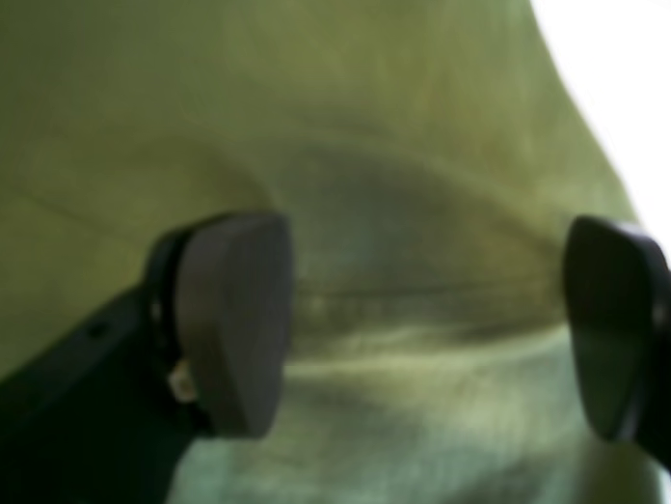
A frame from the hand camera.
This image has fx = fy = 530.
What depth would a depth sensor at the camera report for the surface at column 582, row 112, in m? 0.131 m
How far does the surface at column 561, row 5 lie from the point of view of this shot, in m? 0.134 m
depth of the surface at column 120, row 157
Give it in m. 0.141 m
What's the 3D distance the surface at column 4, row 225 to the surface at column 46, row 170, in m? 0.017 m
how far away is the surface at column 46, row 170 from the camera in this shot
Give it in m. 0.143 m
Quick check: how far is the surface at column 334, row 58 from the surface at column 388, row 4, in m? 0.020 m
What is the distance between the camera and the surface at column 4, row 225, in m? 0.143 m
